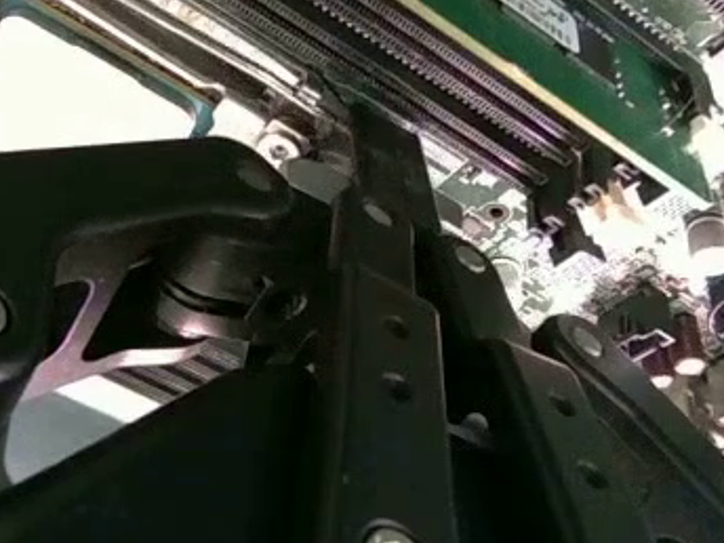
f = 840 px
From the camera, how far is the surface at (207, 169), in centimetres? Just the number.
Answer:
10.7
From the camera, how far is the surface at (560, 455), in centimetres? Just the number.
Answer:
8.5
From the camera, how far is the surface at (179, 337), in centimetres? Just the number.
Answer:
11.2
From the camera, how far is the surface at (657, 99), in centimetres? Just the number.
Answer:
12.6
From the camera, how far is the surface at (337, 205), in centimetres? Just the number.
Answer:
11.7
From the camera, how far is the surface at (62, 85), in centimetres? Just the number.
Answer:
14.5
